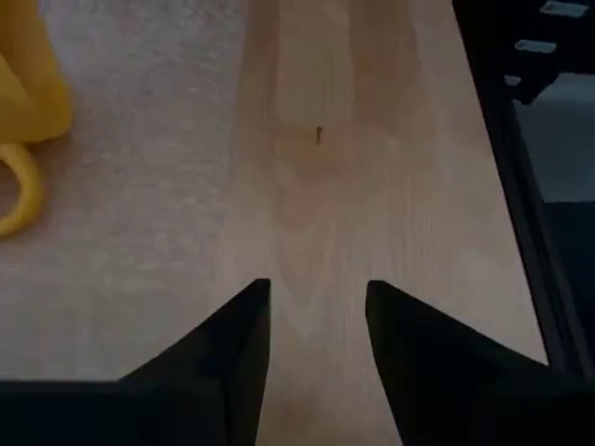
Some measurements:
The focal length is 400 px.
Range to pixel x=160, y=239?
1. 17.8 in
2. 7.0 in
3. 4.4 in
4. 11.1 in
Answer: 2
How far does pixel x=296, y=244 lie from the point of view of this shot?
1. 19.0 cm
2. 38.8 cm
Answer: 1
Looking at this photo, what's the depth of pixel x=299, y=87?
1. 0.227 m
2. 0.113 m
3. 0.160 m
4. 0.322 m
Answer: 1
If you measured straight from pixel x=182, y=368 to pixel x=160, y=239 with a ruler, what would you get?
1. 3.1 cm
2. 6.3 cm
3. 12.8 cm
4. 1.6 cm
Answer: 3
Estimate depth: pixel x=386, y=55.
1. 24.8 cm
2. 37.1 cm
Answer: 1
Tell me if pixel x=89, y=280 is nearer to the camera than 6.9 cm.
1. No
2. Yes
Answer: 1
